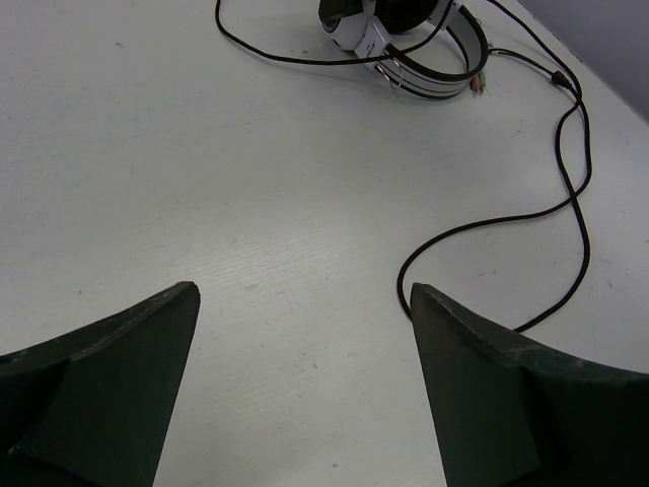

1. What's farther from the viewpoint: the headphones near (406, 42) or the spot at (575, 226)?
headphones near (406, 42)
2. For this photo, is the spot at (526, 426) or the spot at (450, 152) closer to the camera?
spot at (526, 426)
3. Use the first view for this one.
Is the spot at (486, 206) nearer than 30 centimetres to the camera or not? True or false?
false
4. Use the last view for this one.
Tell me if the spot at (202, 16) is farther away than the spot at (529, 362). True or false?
true
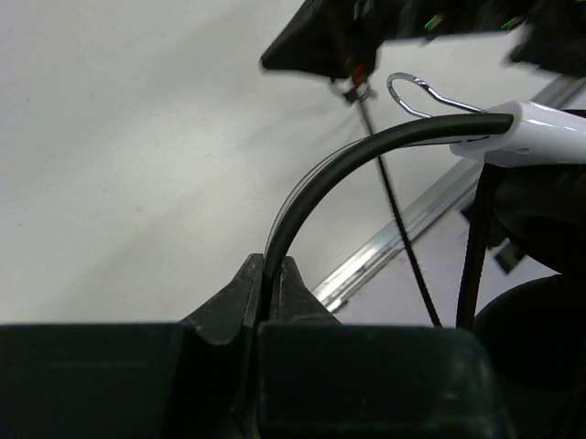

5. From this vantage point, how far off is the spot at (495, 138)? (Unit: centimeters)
12.8
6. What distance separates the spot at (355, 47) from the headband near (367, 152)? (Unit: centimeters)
20.5
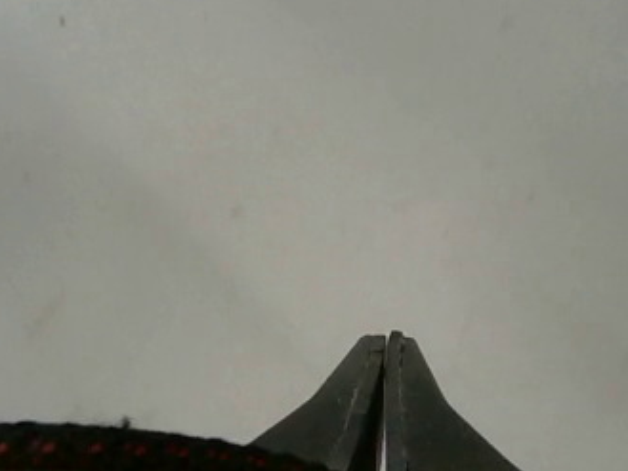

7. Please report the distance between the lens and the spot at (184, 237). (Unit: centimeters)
37.3
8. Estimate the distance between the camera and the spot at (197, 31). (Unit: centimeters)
42.5
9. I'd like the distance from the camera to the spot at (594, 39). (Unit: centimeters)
31.5
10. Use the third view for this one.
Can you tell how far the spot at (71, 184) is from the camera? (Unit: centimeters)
42.1
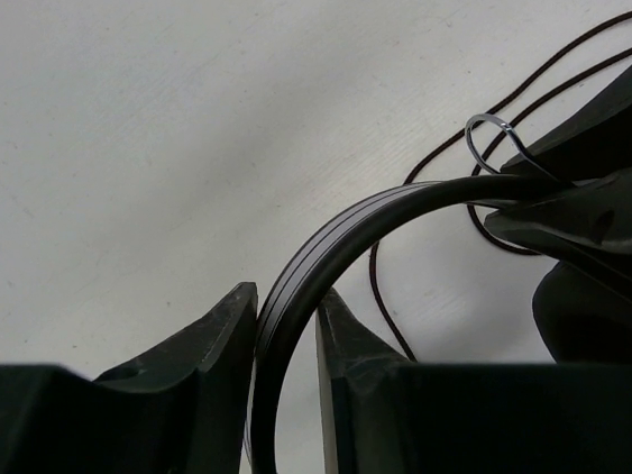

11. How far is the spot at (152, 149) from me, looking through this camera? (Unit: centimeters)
36.0
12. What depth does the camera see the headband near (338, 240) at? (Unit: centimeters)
11.9
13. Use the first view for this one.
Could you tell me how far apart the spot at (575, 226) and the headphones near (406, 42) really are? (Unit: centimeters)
30.8
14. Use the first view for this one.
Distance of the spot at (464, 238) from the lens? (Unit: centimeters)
37.1
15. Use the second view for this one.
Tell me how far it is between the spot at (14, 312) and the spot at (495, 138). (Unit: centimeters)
46.0
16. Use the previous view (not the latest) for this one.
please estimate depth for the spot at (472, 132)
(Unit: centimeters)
32.4
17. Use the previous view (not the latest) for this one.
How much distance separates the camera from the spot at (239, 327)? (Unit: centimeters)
33.8
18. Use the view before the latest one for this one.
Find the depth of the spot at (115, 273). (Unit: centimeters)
38.2
